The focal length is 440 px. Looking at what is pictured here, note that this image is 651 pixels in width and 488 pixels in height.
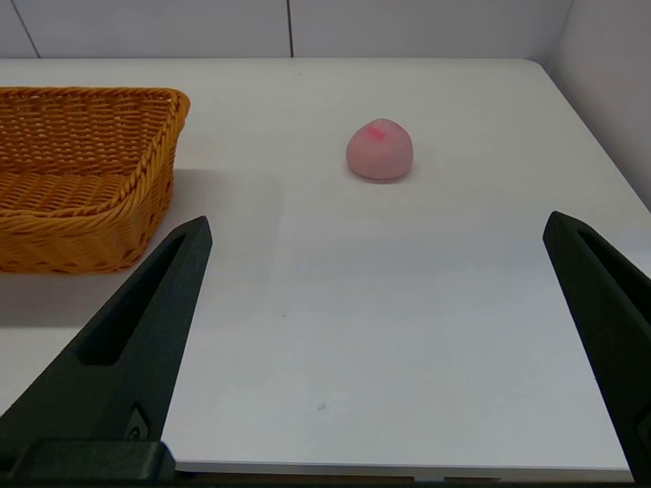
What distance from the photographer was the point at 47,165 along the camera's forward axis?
16.65 inches

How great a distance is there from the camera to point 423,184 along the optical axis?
412mm

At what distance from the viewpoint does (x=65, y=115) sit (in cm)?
40.0

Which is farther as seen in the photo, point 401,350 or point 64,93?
point 64,93

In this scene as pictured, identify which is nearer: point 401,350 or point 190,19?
point 401,350

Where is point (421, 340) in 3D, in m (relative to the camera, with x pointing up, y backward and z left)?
(-0.063, -0.285, -0.063)

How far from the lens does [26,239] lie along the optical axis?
0.952 ft

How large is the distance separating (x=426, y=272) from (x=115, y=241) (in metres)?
0.225

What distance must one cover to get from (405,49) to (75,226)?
1.756 feet

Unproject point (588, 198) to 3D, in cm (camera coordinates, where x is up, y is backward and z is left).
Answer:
(4.1, -39.1, -24.0)

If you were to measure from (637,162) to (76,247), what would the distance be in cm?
50.0

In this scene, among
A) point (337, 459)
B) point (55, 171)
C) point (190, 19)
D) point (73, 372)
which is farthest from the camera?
point (190, 19)

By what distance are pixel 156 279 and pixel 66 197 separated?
365 millimetres

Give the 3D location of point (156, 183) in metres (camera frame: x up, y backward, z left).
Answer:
(0.046, -0.335, 0.128)

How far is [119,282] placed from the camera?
32.7cm

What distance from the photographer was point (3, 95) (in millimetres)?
392

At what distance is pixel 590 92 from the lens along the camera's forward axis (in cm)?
52.3

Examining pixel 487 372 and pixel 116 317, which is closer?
pixel 116 317

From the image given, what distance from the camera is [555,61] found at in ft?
2.087

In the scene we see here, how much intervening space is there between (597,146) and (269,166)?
0.347m

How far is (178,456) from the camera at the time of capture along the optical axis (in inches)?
9.27

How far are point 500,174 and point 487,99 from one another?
0.171 m

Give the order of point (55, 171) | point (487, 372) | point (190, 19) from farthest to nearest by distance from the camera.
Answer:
point (190, 19) → point (55, 171) → point (487, 372)
